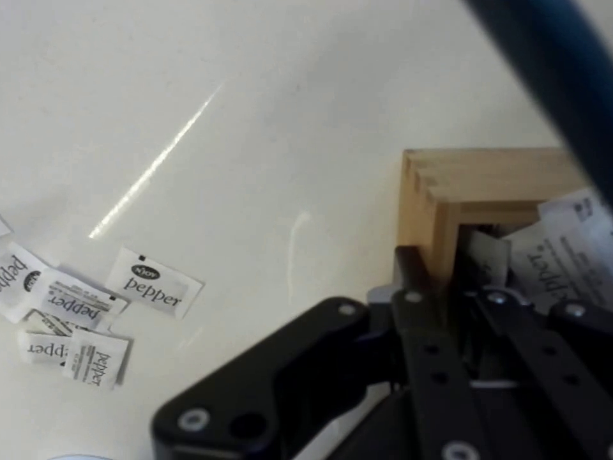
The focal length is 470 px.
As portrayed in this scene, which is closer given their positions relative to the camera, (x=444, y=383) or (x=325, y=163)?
(x=444, y=383)

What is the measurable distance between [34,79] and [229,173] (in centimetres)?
7.6

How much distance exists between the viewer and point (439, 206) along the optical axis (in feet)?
0.441

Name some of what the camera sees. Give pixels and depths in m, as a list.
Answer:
- crate [491, 173]: 0.155 m

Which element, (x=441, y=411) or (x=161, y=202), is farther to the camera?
(x=161, y=202)

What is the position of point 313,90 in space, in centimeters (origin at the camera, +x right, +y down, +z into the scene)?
(0.3, -5.3, 17.9)

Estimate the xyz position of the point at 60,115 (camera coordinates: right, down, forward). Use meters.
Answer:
(-0.092, -0.043, 0.185)

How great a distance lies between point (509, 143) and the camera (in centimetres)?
18.8

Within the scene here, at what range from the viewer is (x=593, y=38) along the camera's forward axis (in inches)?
6.48

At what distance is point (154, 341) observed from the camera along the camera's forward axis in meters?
0.240

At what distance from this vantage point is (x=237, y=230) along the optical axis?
8.22 inches

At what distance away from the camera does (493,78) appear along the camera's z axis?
0.175 meters

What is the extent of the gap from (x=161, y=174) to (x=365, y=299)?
0.109 metres

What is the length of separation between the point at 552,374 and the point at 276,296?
0.502ft

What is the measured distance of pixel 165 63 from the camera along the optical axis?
0.573 ft

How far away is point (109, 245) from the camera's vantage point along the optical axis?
21.3 centimetres

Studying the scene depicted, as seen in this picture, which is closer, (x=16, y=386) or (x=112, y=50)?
(x=112, y=50)
